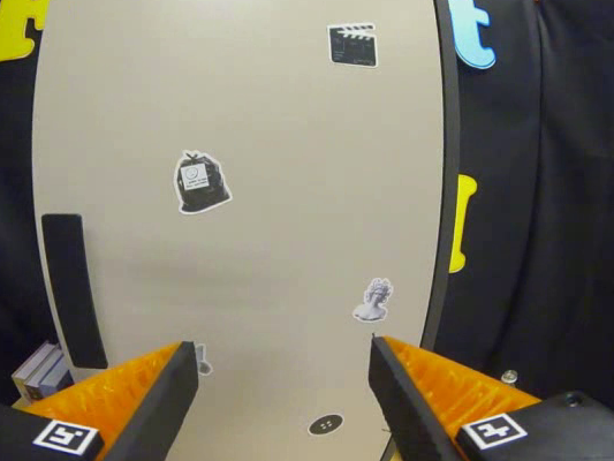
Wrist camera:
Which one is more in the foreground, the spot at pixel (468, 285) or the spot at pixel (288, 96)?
The spot at pixel (288, 96)
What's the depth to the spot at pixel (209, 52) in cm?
26.0 centimeters
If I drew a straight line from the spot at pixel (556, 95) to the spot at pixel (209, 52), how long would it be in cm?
127.7 centimeters
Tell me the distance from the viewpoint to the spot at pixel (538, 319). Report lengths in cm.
113.2 centimeters
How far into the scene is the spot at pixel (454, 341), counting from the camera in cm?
124.3 centimeters
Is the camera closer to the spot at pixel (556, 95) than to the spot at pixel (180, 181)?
No
